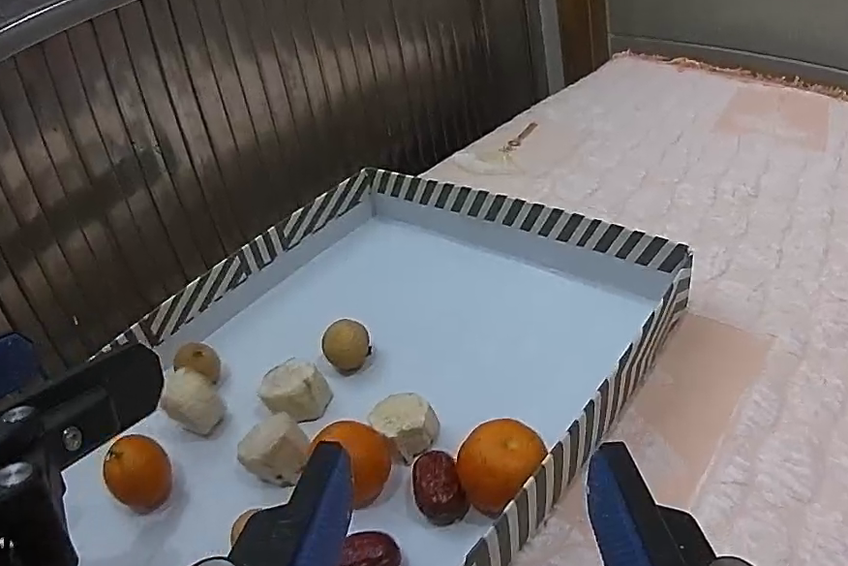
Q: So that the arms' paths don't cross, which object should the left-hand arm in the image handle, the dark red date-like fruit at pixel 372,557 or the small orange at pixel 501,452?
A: the dark red date-like fruit
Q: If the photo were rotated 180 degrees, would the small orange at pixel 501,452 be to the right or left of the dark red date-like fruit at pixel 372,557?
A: left
